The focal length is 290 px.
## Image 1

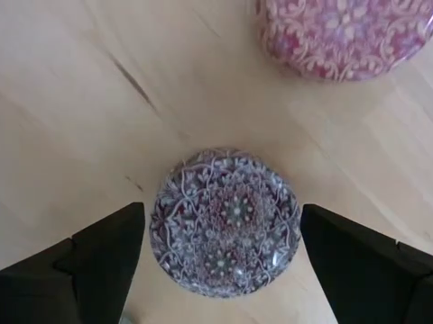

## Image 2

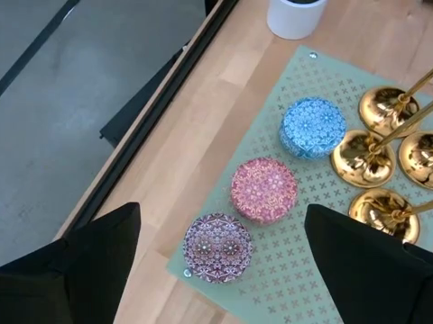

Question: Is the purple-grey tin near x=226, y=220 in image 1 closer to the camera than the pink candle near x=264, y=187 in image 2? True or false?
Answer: true

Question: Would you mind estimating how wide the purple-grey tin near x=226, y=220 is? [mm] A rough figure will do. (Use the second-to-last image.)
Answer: ~63 mm

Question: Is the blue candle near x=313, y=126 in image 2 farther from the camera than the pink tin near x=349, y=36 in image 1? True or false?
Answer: true

